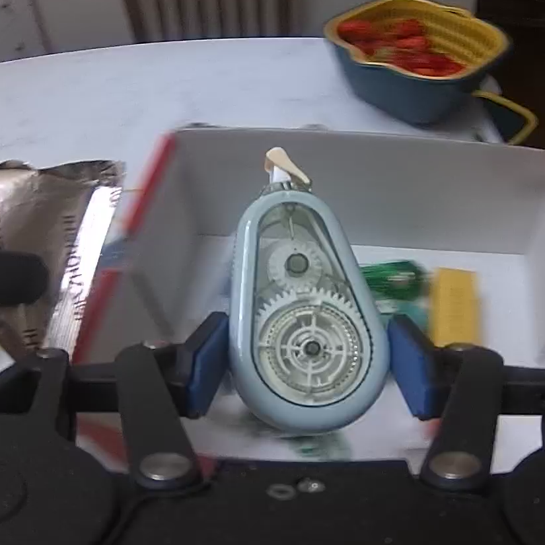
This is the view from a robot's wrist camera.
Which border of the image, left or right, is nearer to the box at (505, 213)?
right
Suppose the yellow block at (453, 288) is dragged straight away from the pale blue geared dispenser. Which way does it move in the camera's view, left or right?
right
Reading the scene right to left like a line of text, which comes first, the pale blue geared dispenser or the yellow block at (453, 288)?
the yellow block
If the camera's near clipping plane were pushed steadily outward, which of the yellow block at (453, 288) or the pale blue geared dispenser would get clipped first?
the pale blue geared dispenser
